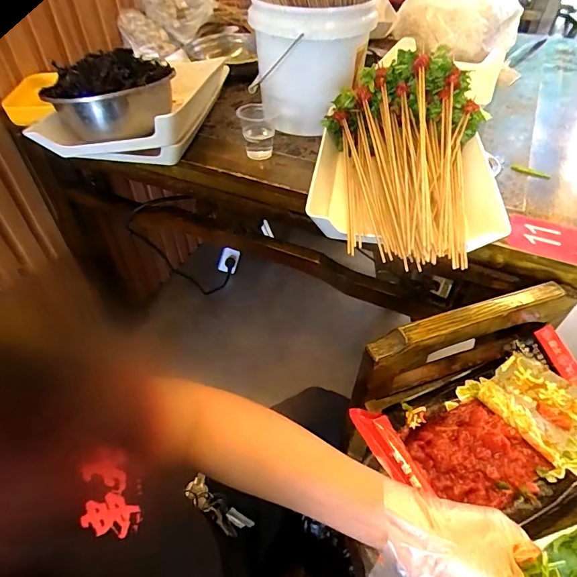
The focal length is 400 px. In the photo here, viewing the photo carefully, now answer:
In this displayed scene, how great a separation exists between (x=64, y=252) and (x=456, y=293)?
1.097 metres

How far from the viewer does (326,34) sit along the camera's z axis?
688 mm

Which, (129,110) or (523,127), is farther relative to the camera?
(523,127)

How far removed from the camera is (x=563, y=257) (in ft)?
1.671

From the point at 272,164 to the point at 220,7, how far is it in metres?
2.203

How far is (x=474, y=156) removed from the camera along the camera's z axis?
59.6 centimetres

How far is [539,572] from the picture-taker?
0.938 feet

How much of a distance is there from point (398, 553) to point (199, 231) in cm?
70.6

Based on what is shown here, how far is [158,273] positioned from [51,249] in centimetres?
43.5

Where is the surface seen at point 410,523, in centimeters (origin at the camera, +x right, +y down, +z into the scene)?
(8.9, 17.2, 29.4)

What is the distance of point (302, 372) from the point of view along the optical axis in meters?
1.416

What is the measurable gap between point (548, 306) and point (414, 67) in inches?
14.61

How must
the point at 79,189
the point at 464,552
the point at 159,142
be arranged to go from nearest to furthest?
1. the point at 464,552
2. the point at 159,142
3. the point at 79,189

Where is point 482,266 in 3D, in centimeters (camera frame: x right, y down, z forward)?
(27.3, -3.2, 56.7)

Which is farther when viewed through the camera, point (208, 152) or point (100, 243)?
point (100, 243)

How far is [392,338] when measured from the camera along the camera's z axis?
1.455 feet

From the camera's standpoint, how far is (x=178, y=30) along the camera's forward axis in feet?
5.843

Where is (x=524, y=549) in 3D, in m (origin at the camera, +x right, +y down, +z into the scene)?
(0.173, 0.191, 0.294)

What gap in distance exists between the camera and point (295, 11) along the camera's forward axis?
761mm

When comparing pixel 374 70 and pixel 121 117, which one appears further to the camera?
pixel 121 117

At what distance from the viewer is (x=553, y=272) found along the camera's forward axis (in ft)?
1.692

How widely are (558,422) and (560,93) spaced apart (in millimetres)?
787

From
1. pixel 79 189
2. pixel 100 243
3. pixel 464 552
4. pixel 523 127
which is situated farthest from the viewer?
pixel 100 243
